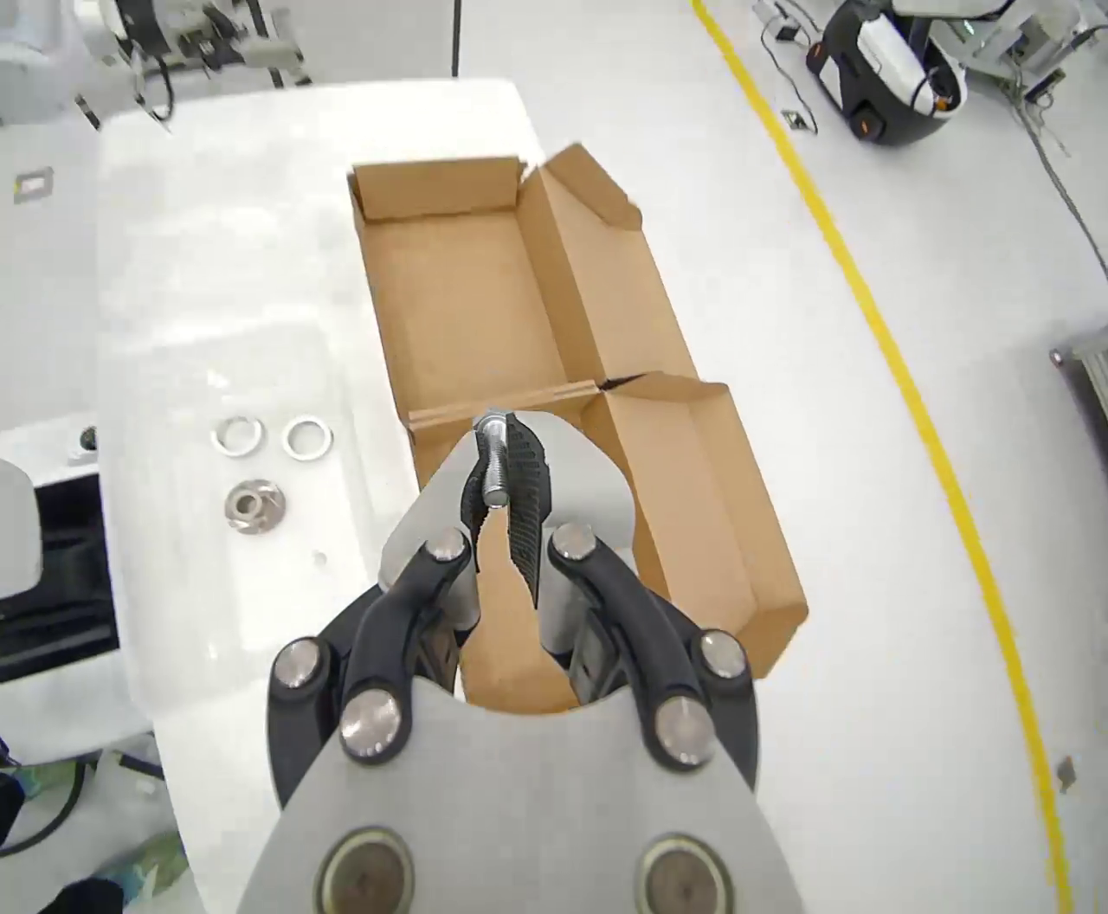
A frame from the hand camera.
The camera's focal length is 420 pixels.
<question>Can you tell me whether the brown cardboard box or the nut at 252,505 is closer to the camera?</question>
<answer>the nut</answer>
<question>Is the nut at 252,505's width bigger than 36 mm? Return a boolean.</question>
<answer>true</answer>
